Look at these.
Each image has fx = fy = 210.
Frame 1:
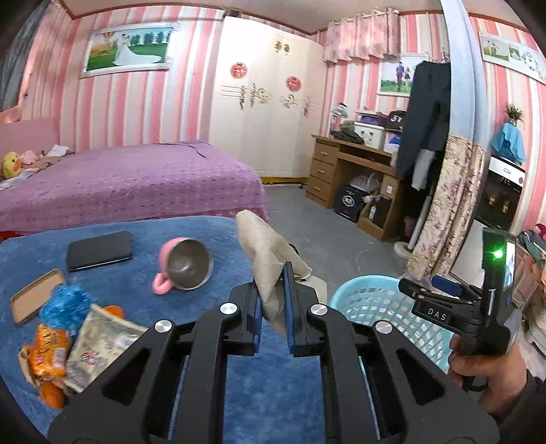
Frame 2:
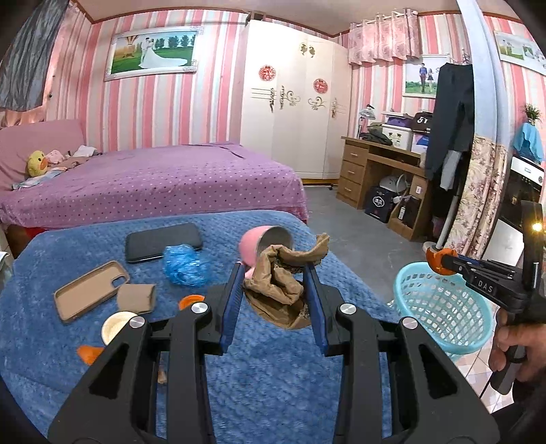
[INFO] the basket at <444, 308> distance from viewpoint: 0.344 m.
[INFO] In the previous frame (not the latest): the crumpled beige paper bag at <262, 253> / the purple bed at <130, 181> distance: 0.994 m.
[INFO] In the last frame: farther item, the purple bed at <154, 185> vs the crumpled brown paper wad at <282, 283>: The purple bed.
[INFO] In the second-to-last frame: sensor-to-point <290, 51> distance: 2.089 m.
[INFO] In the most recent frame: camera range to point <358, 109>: 2.495 m.
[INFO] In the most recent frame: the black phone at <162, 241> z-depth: 0.355 m.
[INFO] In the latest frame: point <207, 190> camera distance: 0.961 m.
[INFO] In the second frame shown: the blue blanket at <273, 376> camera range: 0.175 m.
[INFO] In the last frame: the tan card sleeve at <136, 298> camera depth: 0.217 m.
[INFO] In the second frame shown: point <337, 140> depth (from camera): 2.728 m.
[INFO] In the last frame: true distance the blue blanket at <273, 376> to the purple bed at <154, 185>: 0.948 m.
